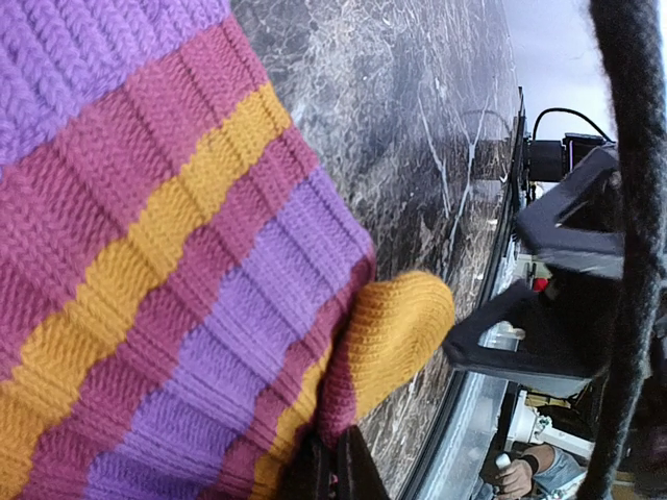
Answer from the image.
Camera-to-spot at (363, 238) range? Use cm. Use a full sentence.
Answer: The spot at (363, 238) lies at roughly 8.3 centimetres from the camera.
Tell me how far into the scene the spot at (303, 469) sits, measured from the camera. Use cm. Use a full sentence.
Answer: The spot at (303, 469) lies at roughly 6.6 centimetres from the camera.
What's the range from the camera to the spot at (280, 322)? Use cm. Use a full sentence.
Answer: From the lens, the spot at (280, 322) is about 6.6 centimetres away.
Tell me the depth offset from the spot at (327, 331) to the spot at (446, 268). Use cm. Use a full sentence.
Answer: The spot at (446, 268) is more remote from the camera than the spot at (327, 331) by 11.4 centimetres.
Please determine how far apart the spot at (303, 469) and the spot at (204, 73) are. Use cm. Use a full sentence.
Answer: The distance of the spot at (303, 469) from the spot at (204, 73) is about 7.6 centimetres.
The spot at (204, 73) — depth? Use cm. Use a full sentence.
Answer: The spot at (204, 73) has a depth from the camera of 4.8 centimetres.
